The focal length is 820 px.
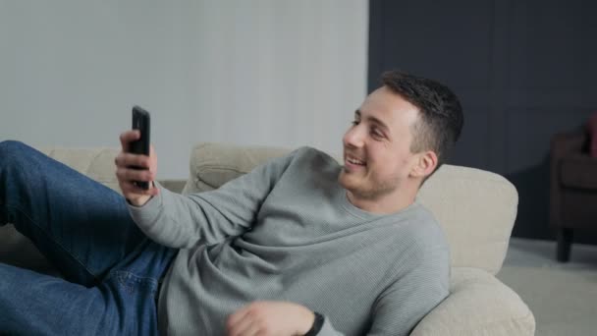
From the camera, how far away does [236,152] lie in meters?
2.08

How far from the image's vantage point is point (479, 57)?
460 cm

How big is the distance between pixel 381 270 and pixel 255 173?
438 millimetres

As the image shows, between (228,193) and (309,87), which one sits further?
(309,87)

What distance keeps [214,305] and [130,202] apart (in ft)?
0.84

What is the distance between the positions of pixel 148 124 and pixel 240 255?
0.40m

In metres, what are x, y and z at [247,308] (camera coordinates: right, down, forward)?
(-0.08, 0.21, 1.25)

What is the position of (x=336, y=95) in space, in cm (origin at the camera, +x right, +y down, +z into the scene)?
(23, -44, 502)

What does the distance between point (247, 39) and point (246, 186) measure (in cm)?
313

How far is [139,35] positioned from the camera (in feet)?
13.2

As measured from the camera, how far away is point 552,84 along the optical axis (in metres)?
4.45

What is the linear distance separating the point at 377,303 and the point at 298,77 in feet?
11.7

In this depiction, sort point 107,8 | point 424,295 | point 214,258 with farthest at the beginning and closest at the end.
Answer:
point 107,8, point 214,258, point 424,295

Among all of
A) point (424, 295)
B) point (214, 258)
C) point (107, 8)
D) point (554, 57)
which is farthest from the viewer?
point (554, 57)

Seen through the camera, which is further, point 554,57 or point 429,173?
point 554,57

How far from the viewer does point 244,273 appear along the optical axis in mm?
1642

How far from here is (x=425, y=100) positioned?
63.7 inches

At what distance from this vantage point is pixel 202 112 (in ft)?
15.2

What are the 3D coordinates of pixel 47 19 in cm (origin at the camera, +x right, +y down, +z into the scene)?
(-104, -61, 337)

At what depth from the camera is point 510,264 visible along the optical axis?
3980 mm

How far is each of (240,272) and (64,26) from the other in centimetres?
219

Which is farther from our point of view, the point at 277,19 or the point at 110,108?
the point at 277,19

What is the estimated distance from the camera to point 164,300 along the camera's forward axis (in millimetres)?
1648
